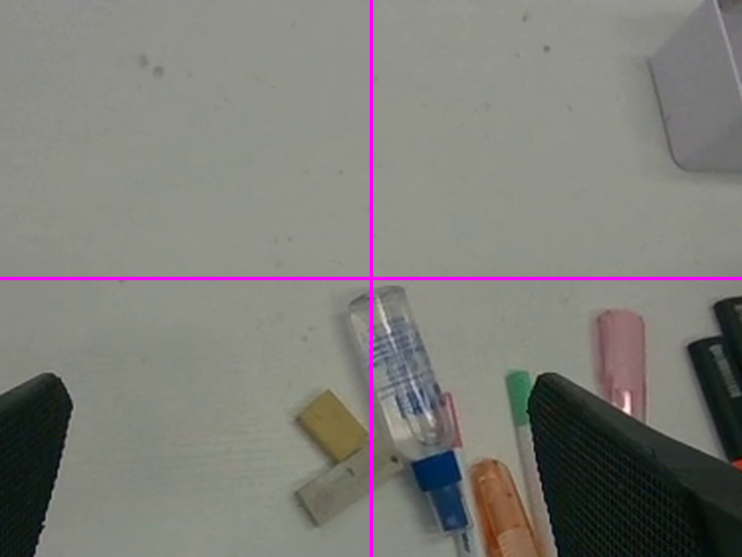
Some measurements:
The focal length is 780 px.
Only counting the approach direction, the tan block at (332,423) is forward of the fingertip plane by 13.6 cm.
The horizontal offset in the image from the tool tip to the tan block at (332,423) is 0.9 cm to the right.
